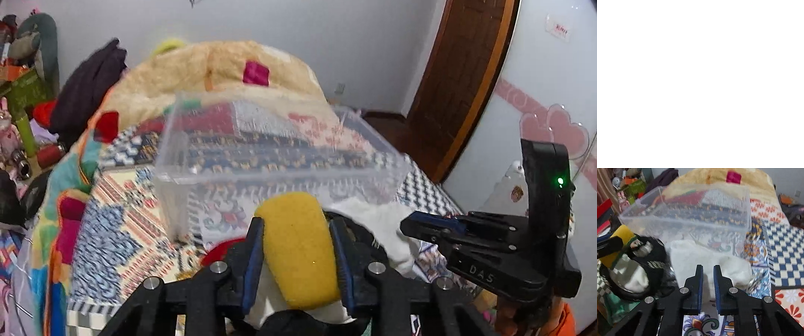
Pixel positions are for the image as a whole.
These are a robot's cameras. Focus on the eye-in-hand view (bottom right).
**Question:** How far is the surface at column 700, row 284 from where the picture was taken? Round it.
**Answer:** 9 centimeters

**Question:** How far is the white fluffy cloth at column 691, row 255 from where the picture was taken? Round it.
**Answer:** 14 centimeters

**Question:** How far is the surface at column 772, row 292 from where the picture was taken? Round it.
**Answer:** 14 centimeters

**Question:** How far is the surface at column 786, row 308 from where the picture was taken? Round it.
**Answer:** 12 centimeters

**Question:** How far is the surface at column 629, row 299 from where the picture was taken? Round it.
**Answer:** 12 centimeters

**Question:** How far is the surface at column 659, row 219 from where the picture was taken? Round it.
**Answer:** 16 centimeters

